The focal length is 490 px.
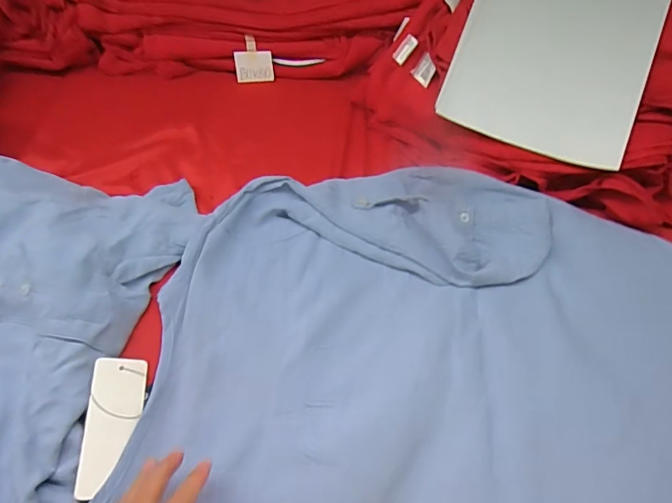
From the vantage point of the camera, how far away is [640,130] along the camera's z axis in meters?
0.522

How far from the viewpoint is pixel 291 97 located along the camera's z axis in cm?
69.6

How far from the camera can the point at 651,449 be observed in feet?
1.397

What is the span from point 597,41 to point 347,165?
1.070 feet

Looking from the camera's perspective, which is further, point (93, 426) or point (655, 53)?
point (655, 53)

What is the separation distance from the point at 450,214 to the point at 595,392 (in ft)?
0.723

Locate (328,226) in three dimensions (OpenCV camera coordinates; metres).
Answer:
(-0.008, -0.028, 0.550)

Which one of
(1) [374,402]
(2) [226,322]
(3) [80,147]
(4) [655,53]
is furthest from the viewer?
(3) [80,147]

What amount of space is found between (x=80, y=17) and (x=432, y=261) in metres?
0.577

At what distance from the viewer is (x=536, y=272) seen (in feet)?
1.696

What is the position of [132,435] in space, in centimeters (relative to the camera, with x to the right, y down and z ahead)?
(-17.8, 16.1, 42.8)

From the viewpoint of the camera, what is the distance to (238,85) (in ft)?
2.335

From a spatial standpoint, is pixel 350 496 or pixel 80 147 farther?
pixel 80 147

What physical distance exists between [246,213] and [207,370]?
7.12 inches

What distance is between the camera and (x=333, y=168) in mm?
621

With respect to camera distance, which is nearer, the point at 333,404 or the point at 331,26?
the point at 333,404

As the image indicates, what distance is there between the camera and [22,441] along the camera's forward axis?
1.323 ft

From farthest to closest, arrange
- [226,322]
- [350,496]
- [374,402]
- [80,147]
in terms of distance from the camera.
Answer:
[80,147]
[226,322]
[374,402]
[350,496]

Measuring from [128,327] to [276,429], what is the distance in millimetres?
183

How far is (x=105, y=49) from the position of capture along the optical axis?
2.326 ft

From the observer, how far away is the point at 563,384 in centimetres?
45.1

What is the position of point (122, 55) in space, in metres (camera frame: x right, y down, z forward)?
(-0.313, -0.287, 0.714)

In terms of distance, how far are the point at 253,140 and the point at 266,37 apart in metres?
0.158
